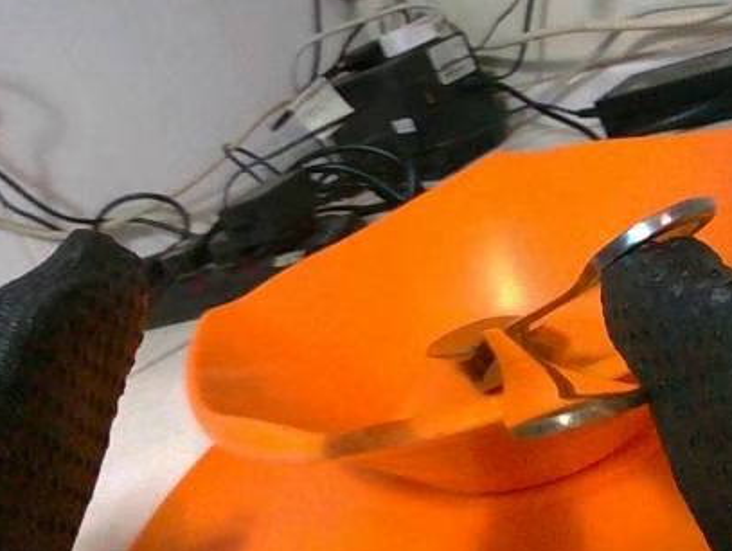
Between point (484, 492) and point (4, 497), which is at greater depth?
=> point (484, 492)
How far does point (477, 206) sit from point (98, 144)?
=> around 51.3 cm
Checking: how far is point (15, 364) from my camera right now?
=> around 6.7 cm
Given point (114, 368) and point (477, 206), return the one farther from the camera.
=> point (477, 206)
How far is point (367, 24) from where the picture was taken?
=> around 71.9 cm
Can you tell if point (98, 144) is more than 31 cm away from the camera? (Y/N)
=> Y
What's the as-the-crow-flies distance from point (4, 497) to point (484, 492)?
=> around 16.2 cm
